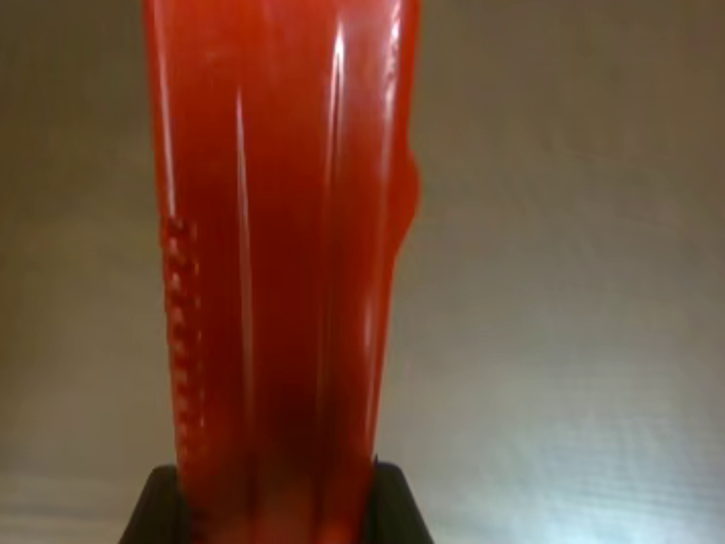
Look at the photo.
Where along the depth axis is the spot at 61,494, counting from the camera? Approx. 28.0 centimeters
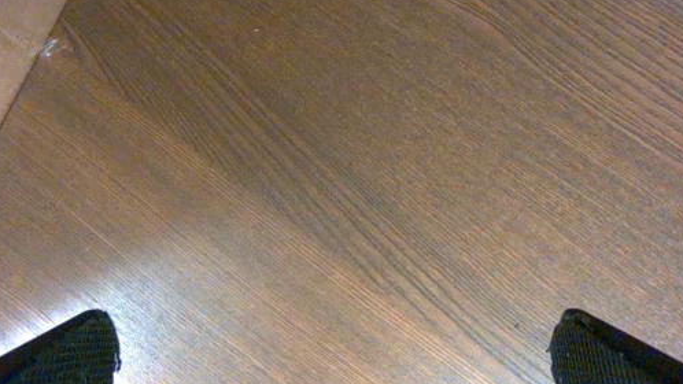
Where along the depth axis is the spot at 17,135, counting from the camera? Approx. 33.5 centimeters
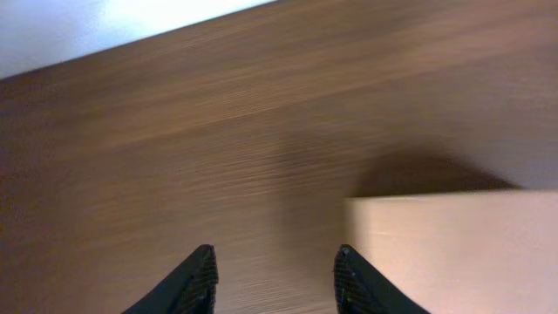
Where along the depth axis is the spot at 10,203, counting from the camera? Approx. 39.2 centimeters
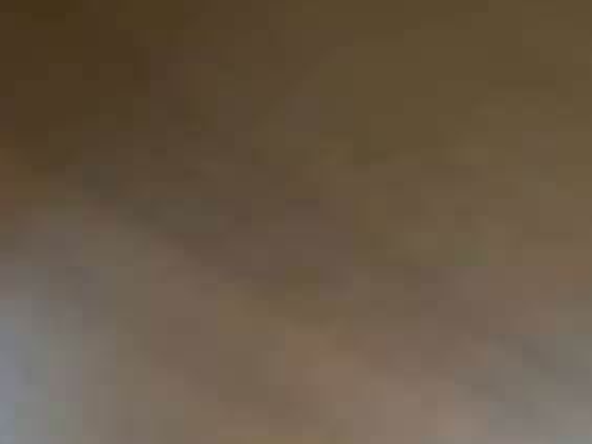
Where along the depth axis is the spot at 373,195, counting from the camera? Approx. 27.2 centimeters
